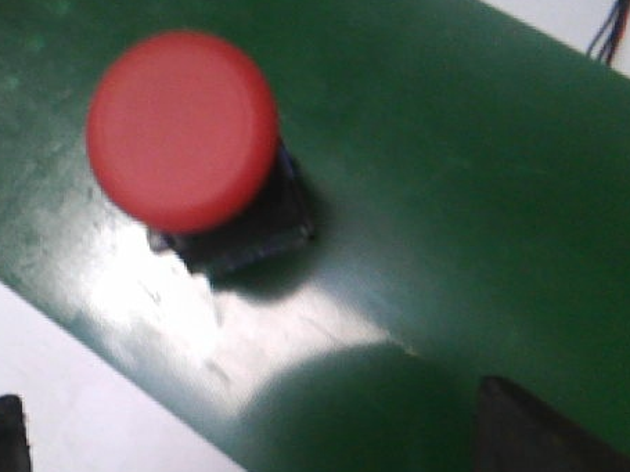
**Question:** How do I reposition the tool tip sideways and up or down so it's aimed at the red button?
(A) left 0.5 inches / up 1.9 inches (B) left 0.5 inches / down 1.9 inches
**Answer:** (A)

**Question:** Quick one: depth of the red button?
(A) 17.4 inches (B) 4.6 inches (C) 2.4 inches (D) 9.0 inches
**Answer:** (B)

